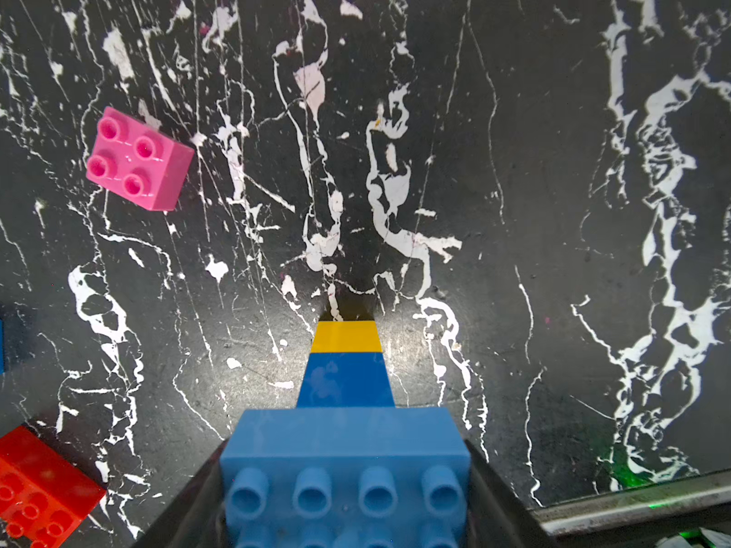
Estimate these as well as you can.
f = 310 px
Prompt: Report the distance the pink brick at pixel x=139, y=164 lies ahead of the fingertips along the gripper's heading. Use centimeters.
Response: 7.6 cm

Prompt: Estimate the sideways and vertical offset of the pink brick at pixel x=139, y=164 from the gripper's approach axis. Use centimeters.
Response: Left by 9.3 cm; up by 7.0 cm

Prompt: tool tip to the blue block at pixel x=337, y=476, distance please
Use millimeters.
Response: 26 mm

